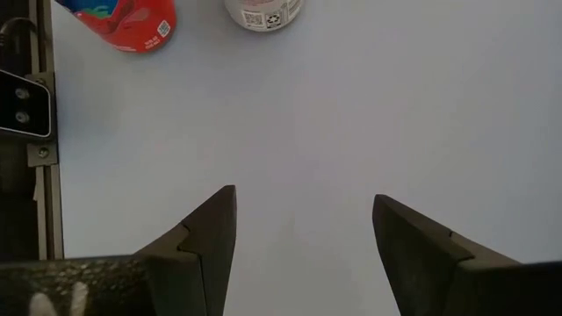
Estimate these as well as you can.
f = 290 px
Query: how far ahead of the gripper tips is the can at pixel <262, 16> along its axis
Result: 140 mm
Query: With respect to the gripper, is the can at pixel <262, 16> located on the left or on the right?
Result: left
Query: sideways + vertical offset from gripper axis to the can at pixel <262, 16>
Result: left 28 mm / up 82 mm
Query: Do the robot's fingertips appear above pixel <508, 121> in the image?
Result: no
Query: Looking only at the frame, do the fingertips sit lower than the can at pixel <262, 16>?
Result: yes
